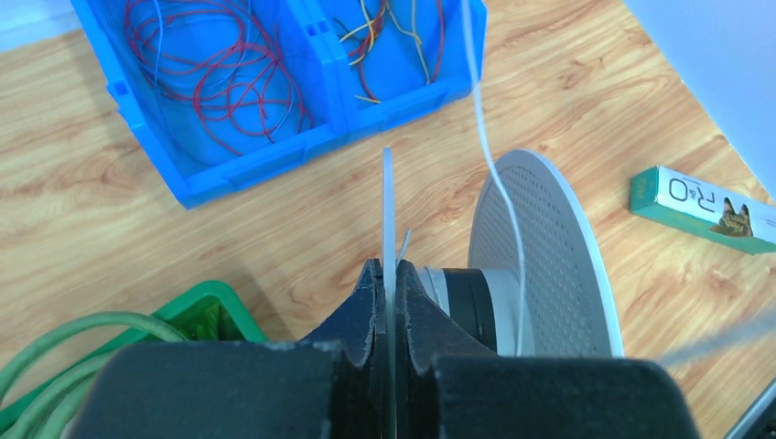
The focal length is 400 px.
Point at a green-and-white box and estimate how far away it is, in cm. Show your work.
Position in the image: (677, 200)
Endpoints: (696, 234), (714, 185)
Apparent span = √((714 − 696)² + (234 − 185)²) = 52 px
Actual span ≈ 6.0 cm
Distance from the camera = focal length × actual span ÷ apparent span = 400 × 6.0 ÷ 52 = 46.2 cm
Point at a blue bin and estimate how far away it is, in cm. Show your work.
Position in the image: (206, 173)
Endpoints: (117, 104), (444, 104)
Apparent span = 444 − 117 = 327 px
Actual span ≈ 28.2 cm
Distance from the camera = focal length × actual span ÷ apparent span = 400 × 28.2 ÷ 327 = 34.5 cm
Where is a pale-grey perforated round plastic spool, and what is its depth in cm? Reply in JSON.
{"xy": [569, 322], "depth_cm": 13.2}
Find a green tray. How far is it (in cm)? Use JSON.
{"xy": [209, 315], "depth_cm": 31.5}
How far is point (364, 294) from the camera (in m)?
0.11
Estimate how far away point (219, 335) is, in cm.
32.5
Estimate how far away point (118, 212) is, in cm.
34.9
